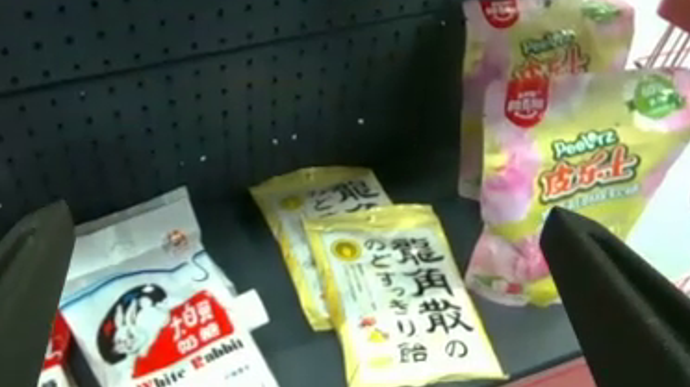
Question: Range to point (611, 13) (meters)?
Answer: 0.631 m from the camera.

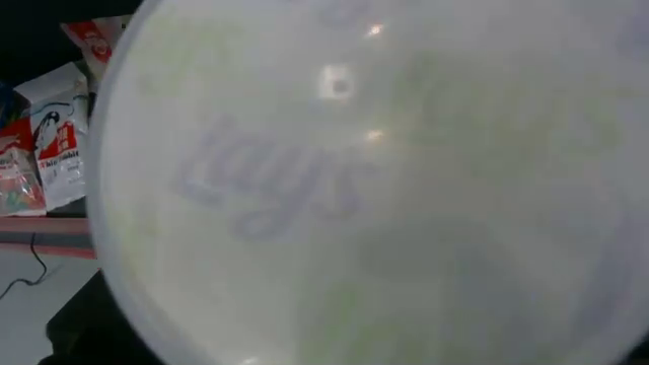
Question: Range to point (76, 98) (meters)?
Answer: 0.517 m from the camera.

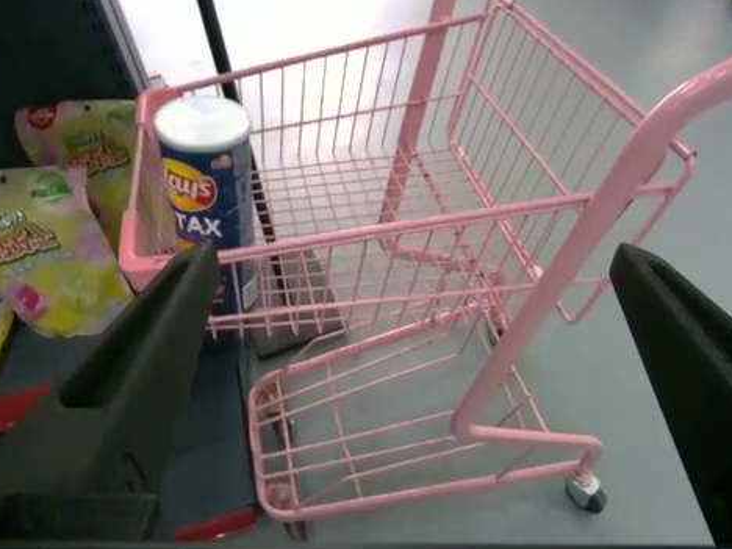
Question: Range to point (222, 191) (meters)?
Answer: 0.396 m from the camera.

